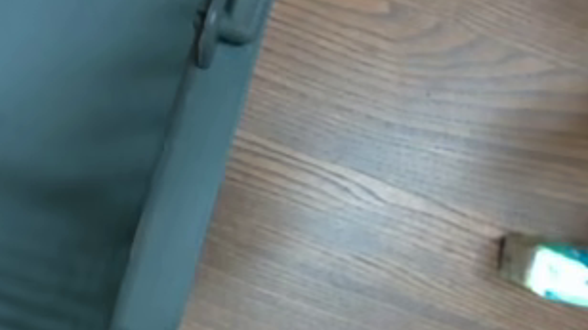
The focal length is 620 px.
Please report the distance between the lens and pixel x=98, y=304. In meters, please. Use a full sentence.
Pixel x=98, y=304 is at a depth of 0.399 m.
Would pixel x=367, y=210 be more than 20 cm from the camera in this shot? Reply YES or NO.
YES.
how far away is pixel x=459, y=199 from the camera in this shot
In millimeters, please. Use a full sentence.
The estimated depth of pixel x=459, y=199 from the camera is 440 mm.
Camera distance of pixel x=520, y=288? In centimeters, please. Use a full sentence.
Relative to the camera, pixel x=520, y=288 sits at a depth of 44.3 cm.
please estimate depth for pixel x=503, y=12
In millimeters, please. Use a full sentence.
From where the picture was taken, pixel x=503, y=12 is about 444 mm away.
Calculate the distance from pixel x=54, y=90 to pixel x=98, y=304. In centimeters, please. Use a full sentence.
Between pixel x=54, y=90 and pixel x=98, y=304, the distance is 14.1 cm.
